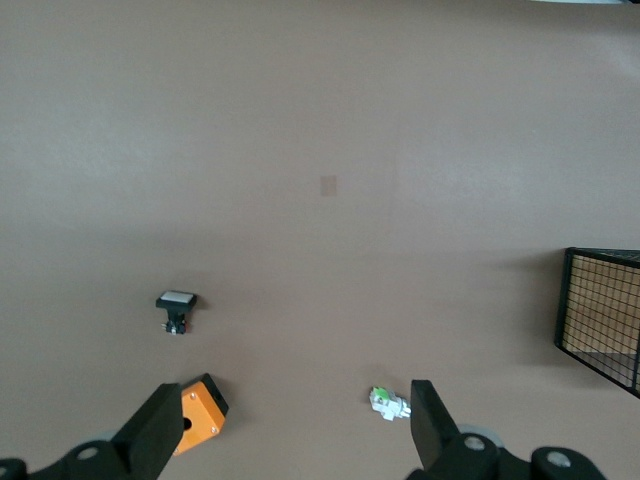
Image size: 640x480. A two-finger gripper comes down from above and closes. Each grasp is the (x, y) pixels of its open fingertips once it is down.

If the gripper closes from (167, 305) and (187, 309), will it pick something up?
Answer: No

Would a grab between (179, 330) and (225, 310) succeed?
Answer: No

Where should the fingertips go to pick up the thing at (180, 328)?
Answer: [[151, 306], [206, 308]]

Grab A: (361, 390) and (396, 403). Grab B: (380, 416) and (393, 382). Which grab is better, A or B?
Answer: B

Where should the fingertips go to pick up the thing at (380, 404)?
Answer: [[377, 416], [394, 382]]

